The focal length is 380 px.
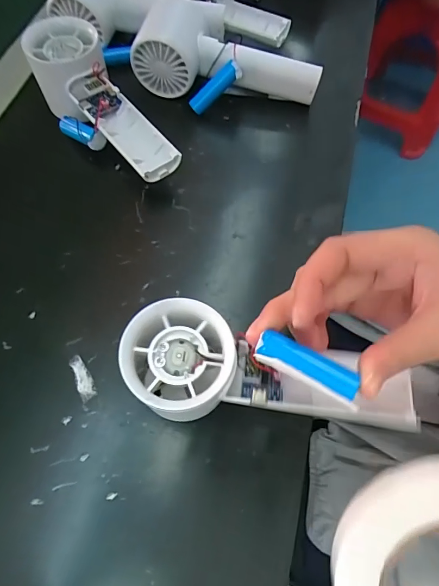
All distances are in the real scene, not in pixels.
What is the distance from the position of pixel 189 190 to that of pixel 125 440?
0.611 ft

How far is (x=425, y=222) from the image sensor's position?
1783mm

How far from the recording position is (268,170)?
1.002ft

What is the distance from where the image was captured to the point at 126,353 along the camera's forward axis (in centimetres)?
18.8

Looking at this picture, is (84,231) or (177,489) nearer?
(177,489)

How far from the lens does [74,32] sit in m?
0.299

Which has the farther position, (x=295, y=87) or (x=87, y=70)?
(x=295, y=87)

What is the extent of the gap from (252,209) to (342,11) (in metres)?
0.326

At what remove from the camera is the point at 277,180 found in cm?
30.1

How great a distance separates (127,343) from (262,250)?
12.9 centimetres

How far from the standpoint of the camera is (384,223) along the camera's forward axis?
1697mm

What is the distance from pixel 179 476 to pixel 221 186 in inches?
8.16

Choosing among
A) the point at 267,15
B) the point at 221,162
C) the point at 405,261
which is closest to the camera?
the point at 405,261

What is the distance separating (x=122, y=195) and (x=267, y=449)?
209 mm

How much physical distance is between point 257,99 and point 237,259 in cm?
17.3

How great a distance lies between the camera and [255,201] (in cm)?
29.1

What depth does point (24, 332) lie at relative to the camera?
0.248m

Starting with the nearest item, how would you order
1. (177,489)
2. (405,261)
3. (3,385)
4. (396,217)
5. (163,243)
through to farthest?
1. (405,261)
2. (177,489)
3. (3,385)
4. (163,243)
5. (396,217)

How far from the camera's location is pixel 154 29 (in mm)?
345

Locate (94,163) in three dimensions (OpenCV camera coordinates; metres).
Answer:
(-0.103, -0.106, 0.312)

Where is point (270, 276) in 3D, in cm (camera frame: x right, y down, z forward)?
(3.7, -1.1, 27.1)

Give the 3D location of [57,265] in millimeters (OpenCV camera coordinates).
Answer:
(-115, -20, 268)

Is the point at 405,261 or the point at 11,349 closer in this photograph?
the point at 405,261
